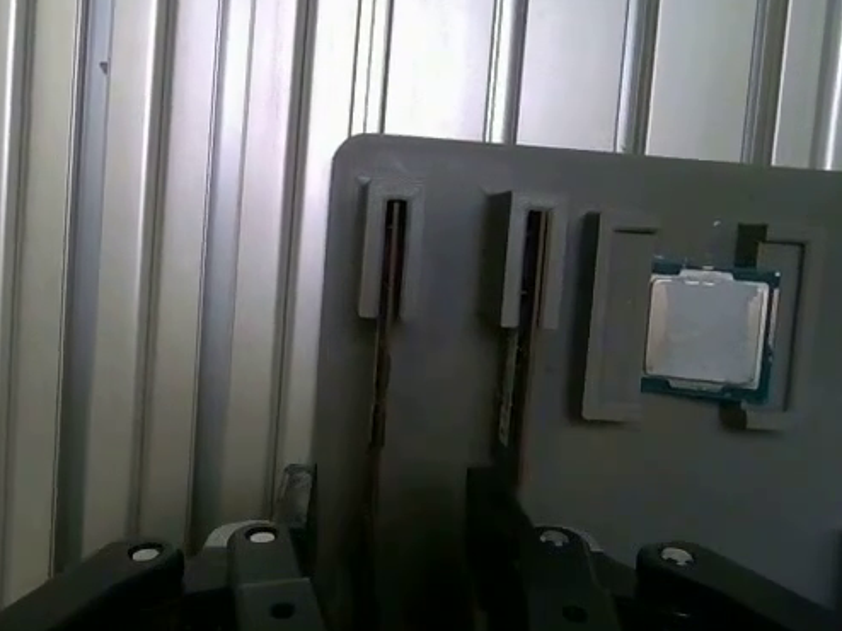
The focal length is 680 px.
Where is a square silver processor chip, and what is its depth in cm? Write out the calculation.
Position in the image: (709, 319)
Edges: (703, 394), (714, 270)
Size in pixels = sqrt((714 - 703)^2 + (394 - 270)^2) = 124 px
Actual size: about 3.5 cm
Depth = focal length * actual size / size in pixels = 680 * 3.5 / 124 = 19.2 cm
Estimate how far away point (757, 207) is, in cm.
19.1
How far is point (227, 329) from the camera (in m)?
0.20
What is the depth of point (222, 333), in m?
0.20
